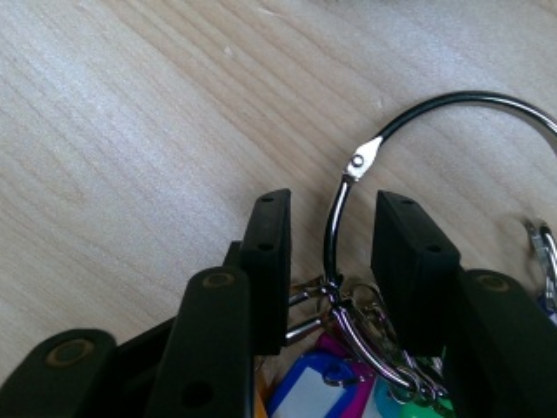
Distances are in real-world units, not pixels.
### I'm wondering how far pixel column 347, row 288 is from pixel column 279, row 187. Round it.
0.04 metres.

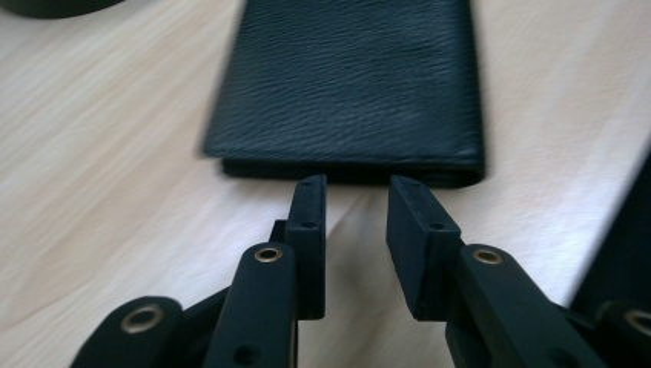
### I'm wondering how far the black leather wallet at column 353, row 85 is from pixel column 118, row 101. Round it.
0.11 metres.

